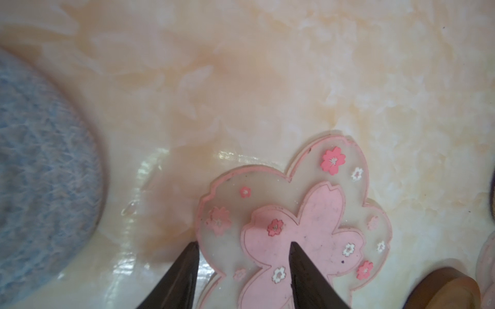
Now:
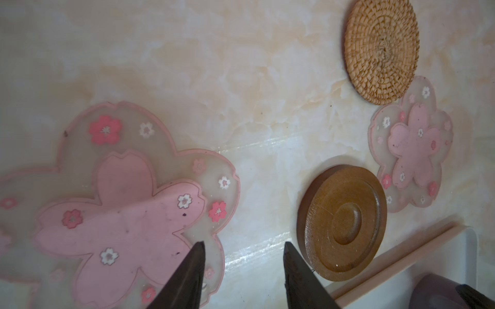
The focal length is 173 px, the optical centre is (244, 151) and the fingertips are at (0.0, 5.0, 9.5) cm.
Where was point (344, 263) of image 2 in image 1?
out of view
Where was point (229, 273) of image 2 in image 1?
out of view
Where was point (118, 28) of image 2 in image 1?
[376, 79]
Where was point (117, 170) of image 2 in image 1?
[322, 199]
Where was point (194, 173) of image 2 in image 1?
[367, 227]
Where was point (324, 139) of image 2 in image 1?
[453, 239]
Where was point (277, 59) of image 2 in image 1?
[455, 153]
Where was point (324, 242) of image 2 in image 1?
out of view
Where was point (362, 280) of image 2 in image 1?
out of view
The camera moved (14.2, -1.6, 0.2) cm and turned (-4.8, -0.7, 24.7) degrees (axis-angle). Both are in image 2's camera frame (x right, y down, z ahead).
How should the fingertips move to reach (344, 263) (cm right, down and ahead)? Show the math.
Match in image 1: out of view, so can't triangulate
Depth by eye ≈ 17.9 cm
Right of the camera ≈ 10.3 cm
Down from the camera ≈ 10.8 cm
Offset = (right, down, depth) - fingertips = (10.3, 10.8, 17.9) - (0.0, 5.0, 9.5) = (10.3, 5.8, 8.4) cm
Is that point where the fingertips would close? no
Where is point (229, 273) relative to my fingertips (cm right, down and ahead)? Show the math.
Match in image 1: out of view, so can't triangulate
Depth by eye ≈ 14.5 cm
Right of the camera ≈ -1.3 cm
Down from the camera ≈ 9.6 cm
Offset = (right, down, depth) - fingertips = (-1.3, 9.6, 14.5) - (0.0, 5.0, 9.5) = (-1.3, 4.6, 5.0) cm
Is that point where the fingertips would close? no
